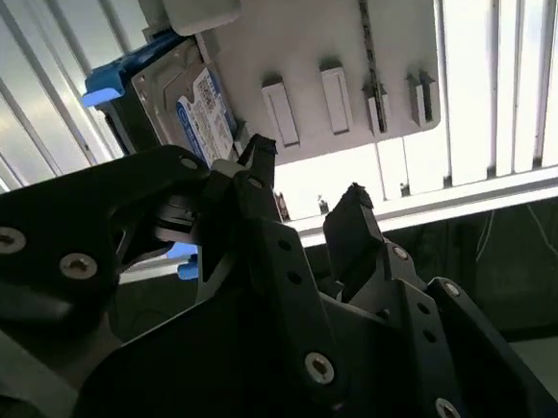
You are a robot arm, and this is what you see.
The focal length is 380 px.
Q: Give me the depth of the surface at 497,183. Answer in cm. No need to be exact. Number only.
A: 36
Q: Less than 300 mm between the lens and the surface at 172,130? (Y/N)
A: Y
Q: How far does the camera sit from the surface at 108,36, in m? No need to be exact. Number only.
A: 0.30
